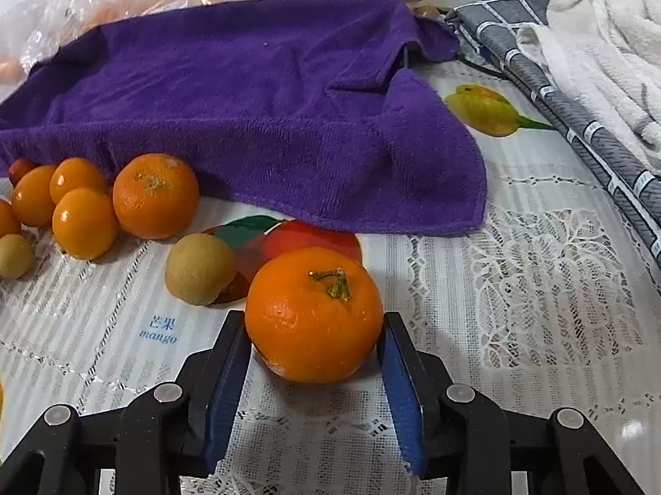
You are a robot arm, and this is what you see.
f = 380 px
1. How far should the jaws open to grab the orange at (314, 315) in centimetres? Answer in JSON.
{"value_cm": 4.0}
